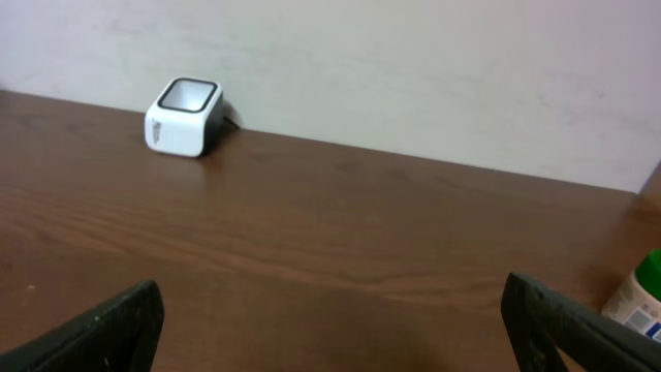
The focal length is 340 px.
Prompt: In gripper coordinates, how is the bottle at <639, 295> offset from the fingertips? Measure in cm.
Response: 27.9 cm right, then 14.3 cm down, then 16.1 cm forward

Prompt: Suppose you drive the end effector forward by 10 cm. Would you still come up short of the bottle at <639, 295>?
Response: Yes

